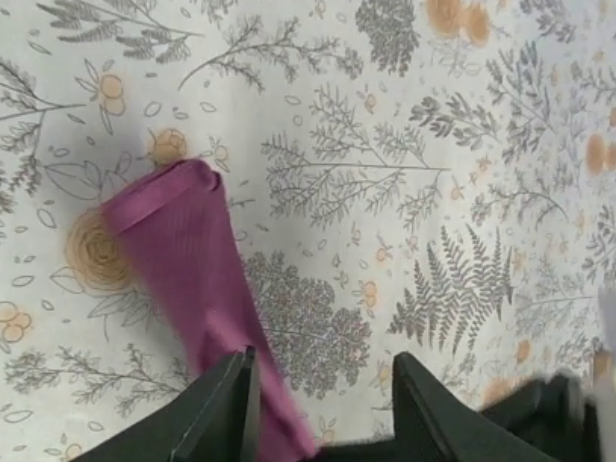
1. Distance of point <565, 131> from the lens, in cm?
Point <565, 131> sits about 58.0 cm away.
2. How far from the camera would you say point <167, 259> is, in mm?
Approximately 275 mm.
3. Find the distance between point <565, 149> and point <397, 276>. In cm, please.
The distance is about 24.9 cm.
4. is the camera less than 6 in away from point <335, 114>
no
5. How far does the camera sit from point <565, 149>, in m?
0.582 m from the camera.
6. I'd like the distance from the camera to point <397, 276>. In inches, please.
17.1 in from the camera.
